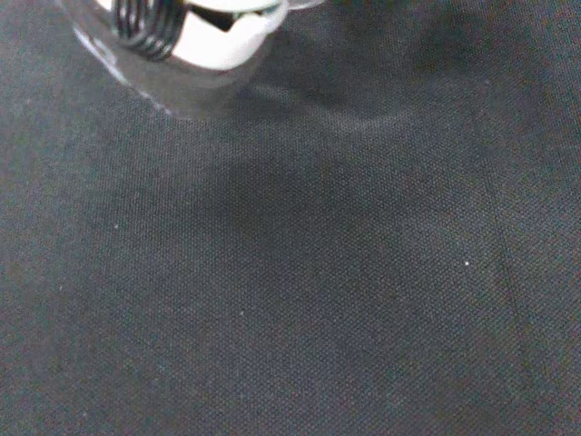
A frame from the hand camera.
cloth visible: YES.
